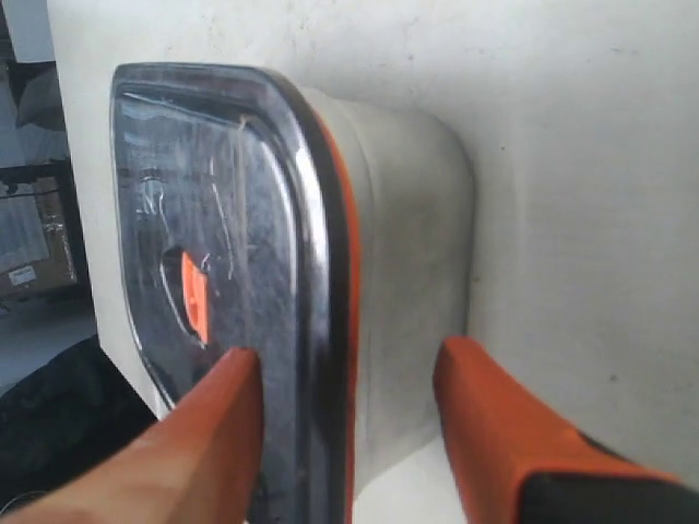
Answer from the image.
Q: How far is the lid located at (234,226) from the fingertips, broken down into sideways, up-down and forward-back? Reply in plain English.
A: For the tool tip to get to the lid located at (234,226), move it 3.5 cm left, 2.0 cm up and 5.3 cm forward.
